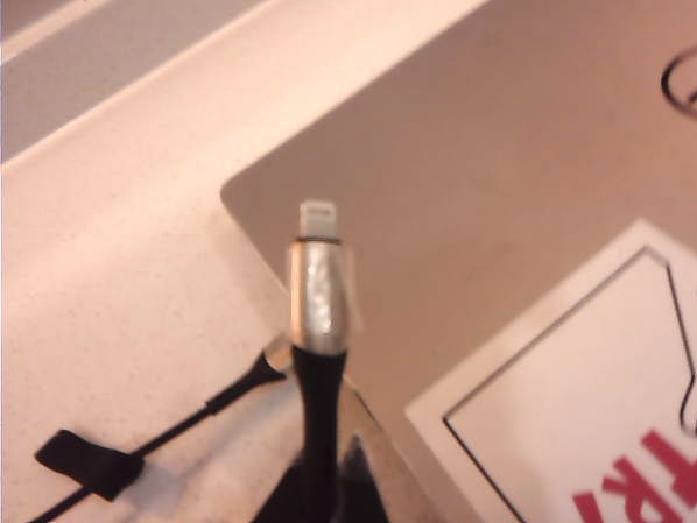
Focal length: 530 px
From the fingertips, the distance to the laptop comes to 15.4 centimetres.
